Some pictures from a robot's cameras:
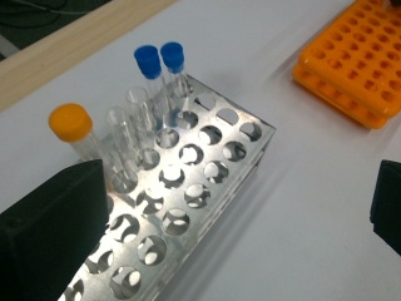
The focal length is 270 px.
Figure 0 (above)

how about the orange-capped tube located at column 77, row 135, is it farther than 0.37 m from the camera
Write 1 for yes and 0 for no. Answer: 0
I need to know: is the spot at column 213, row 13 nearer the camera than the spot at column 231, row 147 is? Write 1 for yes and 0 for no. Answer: 0
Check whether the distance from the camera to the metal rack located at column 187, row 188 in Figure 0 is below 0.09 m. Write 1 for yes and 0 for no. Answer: 0
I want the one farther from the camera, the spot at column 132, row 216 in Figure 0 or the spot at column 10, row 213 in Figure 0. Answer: the spot at column 132, row 216 in Figure 0
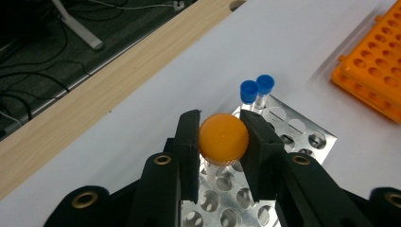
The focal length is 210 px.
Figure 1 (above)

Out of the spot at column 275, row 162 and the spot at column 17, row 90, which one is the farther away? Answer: the spot at column 17, row 90
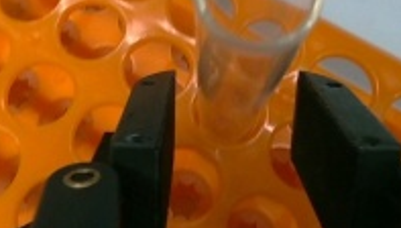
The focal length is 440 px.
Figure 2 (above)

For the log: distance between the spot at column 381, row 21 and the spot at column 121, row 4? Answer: 0.114 m
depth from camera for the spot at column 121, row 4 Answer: 0.125 m
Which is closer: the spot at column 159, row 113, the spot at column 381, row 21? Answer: the spot at column 159, row 113
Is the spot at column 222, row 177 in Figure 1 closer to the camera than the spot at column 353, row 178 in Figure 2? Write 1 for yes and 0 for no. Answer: 0
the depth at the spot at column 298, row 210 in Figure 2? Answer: 0.110 m
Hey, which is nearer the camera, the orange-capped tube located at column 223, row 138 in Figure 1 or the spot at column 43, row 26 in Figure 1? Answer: the orange-capped tube located at column 223, row 138 in Figure 1
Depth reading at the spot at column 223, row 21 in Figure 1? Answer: 0.396 m
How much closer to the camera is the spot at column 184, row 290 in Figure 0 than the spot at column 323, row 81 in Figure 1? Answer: 0.103 m
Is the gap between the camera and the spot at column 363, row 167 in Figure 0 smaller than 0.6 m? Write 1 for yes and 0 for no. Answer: 1
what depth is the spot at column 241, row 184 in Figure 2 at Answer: 0.112 m
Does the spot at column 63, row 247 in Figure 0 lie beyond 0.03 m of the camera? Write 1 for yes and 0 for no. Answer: 1
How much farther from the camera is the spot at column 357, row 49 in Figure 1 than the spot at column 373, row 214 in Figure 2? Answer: 0.227 m
